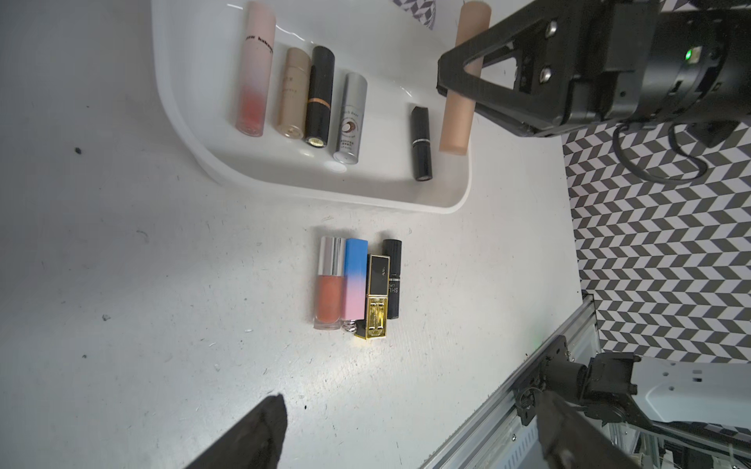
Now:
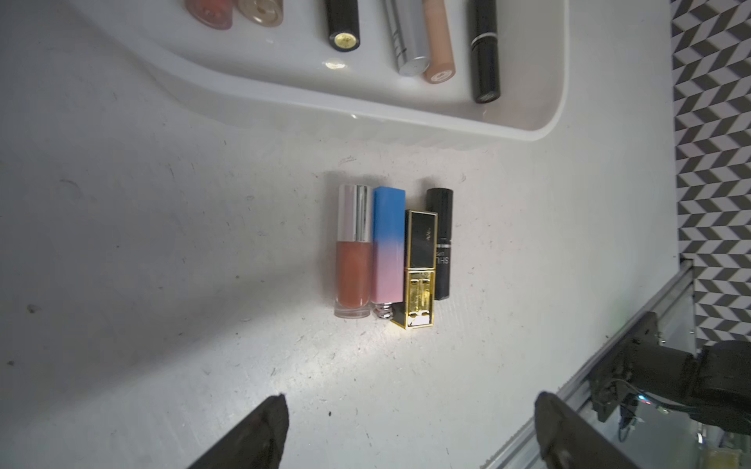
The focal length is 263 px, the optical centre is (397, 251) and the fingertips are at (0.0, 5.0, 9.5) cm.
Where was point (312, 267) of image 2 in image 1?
[299, 293]
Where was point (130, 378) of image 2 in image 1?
[163, 371]
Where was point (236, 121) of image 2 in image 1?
[254, 194]
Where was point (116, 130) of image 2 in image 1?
[175, 199]
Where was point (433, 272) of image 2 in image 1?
[387, 298]
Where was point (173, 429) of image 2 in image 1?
[189, 412]
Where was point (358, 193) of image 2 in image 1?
[334, 243]
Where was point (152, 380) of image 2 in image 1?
[178, 373]
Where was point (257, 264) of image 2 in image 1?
[260, 290]
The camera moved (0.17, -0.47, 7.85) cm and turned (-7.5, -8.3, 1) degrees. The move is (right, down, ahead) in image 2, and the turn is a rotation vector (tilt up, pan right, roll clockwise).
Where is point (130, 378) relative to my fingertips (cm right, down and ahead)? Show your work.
Match in image 1: (163, 371)
Lens distortion: small
Corrected for the turn = (163, 371) rotated by (7.5, 8.3, -1) degrees = (234, 325)
Disparity in x = 234 - 130 = 104 px
Pixels from centre = 234 - 397 = -163 px
Depth = (focal length × move right - pixels from centre × move ahead) / disparity = (263 × 0.17 - (-163) × 7.85) / 104 = (44.71 - (-1279.55)) / 104 = 1324.26 / 104 = 12.7 cm
Right of the camera ≈ -13.0 cm
Down from the camera ≈ 5.7 cm
Offset = (right, down, depth) - fingertips = (-13.0, 5.7, 12.7) - (0.0, 5.0, 9.5) = (-13.0, 0.7, 3.2) cm
Between the fingers? no
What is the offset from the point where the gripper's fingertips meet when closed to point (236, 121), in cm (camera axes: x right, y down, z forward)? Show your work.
Match in image 1: (254, 194)
Lens distortion: small
Corrected for the turn = (254, 194) rotated by (7.5, 8.3, -1) degrees = (295, 164)
Disparity in x = 295 - 236 = 59 px
Pixels from centre = 295 - 397 = -102 px
Depth = (focal length × move right - pixels from centre × move ahead) / disparity = (263 × 0.17 - (-102) × 7.85) / 59 = (44.71 - (-800.7)) / 59 = 845.41 / 59 = 14.3 cm
Right of the camera ≈ -8.8 cm
Down from the camera ≈ -6.7 cm
Offset = (right, down, depth) - fingertips = (-8.8, -6.7, 14.3) - (0.0, 5.0, 9.5) = (-8.8, -11.7, 4.8) cm
Between the fingers? no
